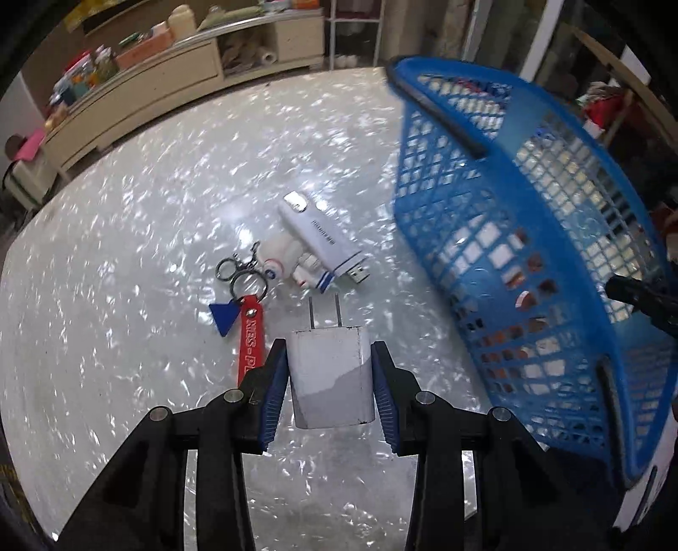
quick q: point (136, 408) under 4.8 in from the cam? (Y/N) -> N
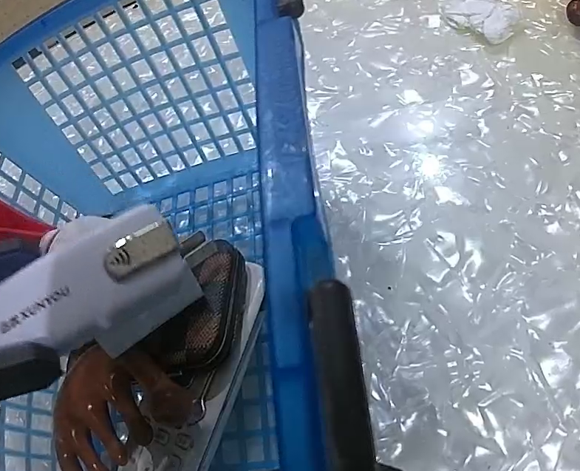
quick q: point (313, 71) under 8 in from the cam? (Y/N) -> N
